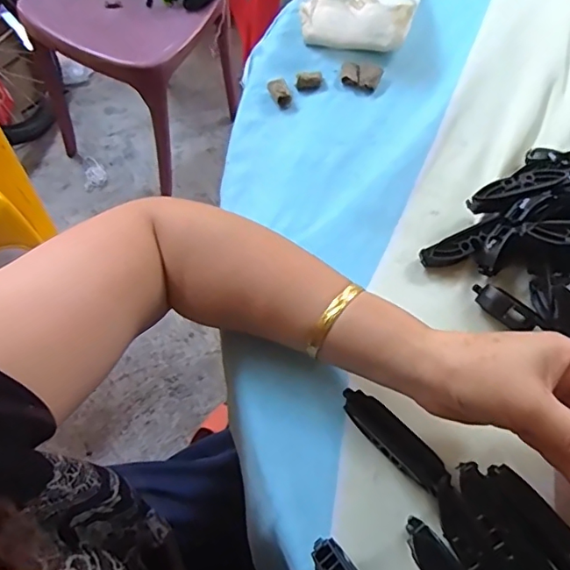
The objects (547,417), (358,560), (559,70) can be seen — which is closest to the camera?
(547,417)

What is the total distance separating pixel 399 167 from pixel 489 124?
9.9 cm

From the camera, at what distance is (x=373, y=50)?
19.64 inches

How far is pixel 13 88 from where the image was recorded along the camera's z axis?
1585 mm

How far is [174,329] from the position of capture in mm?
1260

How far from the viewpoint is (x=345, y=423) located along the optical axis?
0.333 m

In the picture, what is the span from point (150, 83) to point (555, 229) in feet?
3.305

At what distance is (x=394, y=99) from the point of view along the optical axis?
0.476 metres

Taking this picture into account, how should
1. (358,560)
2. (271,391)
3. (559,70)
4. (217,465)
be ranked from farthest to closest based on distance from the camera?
(559,70) > (217,465) > (271,391) > (358,560)

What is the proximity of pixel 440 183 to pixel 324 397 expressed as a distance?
0.690ft

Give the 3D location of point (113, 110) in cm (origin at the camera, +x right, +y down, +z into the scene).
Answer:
(-55.8, -57.0, 168.0)

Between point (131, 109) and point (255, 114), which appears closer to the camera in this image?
point (255, 114)

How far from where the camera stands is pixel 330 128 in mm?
458

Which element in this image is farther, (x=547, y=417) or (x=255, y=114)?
(x=255, y=114)

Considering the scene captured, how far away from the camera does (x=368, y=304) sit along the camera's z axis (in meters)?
0.309

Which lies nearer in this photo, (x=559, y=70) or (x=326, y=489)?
(x=326, y=489)

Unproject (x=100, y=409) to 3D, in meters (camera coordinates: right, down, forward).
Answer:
(-0.409, 0.277, 1.142)

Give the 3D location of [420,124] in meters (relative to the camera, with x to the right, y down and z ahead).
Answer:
(0.121, -0.144, 0.461)

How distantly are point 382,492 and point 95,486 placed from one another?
6.62 inches

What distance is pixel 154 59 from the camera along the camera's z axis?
3.676 feet

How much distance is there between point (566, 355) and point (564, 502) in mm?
113

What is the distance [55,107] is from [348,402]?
5.489 feet

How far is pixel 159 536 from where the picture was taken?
40.7 centimetres
